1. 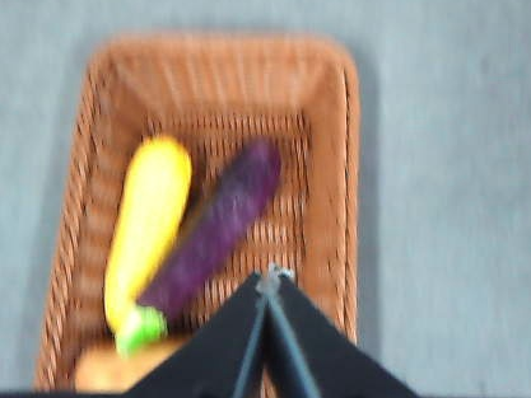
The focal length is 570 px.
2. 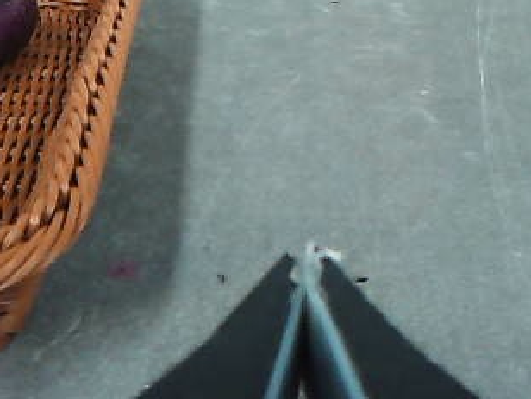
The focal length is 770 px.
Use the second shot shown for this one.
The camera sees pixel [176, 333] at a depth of 28 cm.
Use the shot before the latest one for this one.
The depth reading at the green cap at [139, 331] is 36 cm.
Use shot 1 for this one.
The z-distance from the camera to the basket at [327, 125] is 42 cm.
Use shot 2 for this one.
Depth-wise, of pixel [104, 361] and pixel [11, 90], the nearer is pixel [104, 361].
